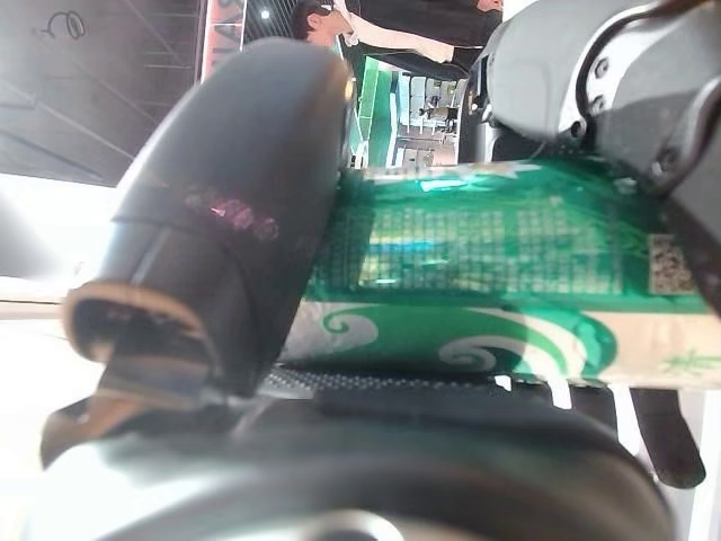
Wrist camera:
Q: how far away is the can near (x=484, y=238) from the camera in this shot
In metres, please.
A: ~0.075 metres.
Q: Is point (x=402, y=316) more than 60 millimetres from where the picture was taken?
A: Yes.
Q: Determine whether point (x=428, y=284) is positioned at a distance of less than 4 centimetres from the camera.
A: No.
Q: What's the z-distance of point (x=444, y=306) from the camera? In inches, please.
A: ~2.9 inches.
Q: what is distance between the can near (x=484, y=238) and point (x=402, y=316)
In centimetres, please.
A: ~2.5 centimetres.
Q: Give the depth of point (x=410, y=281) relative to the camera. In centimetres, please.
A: ~7.4 centimetres.
